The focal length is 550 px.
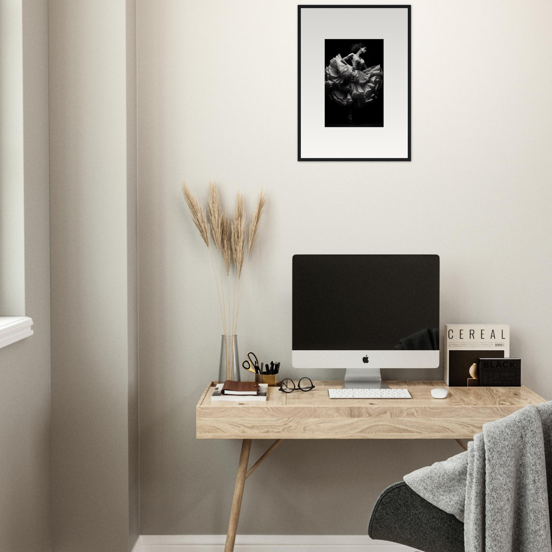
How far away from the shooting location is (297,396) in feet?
6.58

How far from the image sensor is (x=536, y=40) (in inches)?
84.4

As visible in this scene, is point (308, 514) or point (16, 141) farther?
point (308, 514)

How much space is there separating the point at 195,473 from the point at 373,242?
1180 mm

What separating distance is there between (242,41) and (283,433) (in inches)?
58.8

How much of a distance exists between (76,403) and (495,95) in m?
2.01

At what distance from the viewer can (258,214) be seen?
2154 mm

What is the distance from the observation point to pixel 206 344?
225 cm

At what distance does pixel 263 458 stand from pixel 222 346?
44 cm

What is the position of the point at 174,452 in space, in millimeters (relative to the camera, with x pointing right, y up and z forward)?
(-408, -712, 2269)

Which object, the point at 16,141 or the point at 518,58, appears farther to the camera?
the point at 518,58

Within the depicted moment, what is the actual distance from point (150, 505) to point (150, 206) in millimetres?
1206

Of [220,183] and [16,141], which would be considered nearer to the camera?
[16,141]

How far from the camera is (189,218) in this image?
2.23m

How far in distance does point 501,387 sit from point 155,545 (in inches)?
59.3

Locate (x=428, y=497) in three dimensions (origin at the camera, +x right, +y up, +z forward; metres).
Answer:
(0.41, -0.59, 1.50)

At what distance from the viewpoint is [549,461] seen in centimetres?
140

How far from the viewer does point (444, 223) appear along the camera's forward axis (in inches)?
86.4

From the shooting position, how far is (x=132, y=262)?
218 cm

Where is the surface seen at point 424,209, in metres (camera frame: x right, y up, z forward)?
(0.59, 0.27, 2.19)

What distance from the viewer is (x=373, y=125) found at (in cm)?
218
